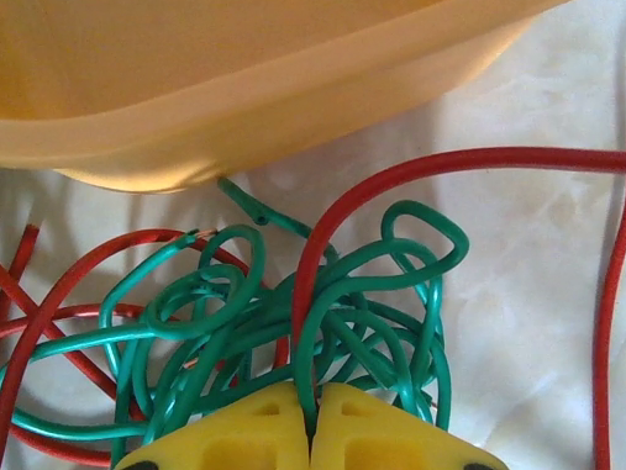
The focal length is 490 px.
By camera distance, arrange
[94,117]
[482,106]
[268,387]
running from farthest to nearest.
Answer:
[482,106] > [268,387] > [94,117]

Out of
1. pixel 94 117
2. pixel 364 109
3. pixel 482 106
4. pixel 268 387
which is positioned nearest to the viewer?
pixel 94 117

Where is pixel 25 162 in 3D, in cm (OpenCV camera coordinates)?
(-3.9, -1.0, 6.4)

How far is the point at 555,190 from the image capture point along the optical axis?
134mm

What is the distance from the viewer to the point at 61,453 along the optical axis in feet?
0.37

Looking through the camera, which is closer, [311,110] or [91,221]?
[311,110]

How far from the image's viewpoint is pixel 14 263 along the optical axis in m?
0.12

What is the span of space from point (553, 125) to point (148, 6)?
0.12 meters

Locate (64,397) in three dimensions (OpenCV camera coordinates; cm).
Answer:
(-6.1, 4.0, 11.7)

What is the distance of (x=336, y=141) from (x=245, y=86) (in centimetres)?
6.8

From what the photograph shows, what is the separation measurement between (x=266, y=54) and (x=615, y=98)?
10.1 cm

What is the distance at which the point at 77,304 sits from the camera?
122mm

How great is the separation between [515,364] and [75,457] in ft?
0.36

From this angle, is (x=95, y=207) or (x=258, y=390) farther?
(x=95, y=207)

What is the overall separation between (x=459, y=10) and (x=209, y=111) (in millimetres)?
40

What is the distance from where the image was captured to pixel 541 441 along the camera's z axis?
122mm

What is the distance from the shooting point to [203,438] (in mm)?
70

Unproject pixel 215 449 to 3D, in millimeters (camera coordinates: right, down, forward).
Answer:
(-14, 31, 70)

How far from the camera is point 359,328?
0.351 feet

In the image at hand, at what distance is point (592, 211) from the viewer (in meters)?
0.13

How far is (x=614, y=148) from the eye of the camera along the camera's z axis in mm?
138
